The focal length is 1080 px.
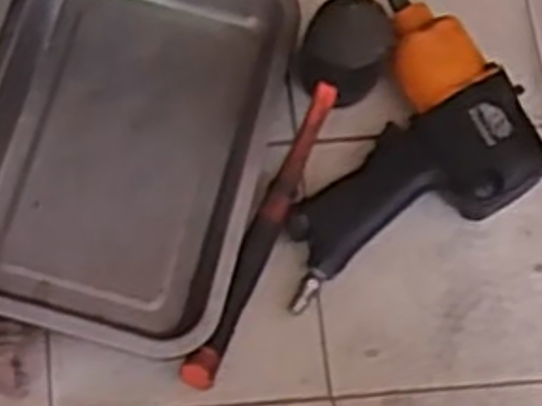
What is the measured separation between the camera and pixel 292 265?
0.811 metres

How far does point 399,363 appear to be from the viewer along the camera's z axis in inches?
31.78

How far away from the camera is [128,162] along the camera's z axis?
2.740 feet

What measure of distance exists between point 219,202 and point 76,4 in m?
0.208

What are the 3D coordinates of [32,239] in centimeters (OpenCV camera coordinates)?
(-17.6, 2.7, 78.9)

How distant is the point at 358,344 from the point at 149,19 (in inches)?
12.15

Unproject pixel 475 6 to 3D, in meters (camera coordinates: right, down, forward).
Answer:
(0.165, -0.159, 0.911)

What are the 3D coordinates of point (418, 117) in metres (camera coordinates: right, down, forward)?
(0.110, -0.064, 0.830)

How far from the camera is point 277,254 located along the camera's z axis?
81.1 cm

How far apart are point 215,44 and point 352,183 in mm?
160

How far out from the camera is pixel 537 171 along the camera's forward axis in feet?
2.690

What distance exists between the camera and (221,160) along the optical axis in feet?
2.768

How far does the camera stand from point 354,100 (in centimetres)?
85.2

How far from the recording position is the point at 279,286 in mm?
805

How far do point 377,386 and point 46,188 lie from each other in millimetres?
288

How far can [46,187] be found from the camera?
812 millimetres

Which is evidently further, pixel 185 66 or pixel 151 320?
pixel 185 66

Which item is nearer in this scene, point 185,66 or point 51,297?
point 51,297

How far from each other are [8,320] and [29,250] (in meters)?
0.064

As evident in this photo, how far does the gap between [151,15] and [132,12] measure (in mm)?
16
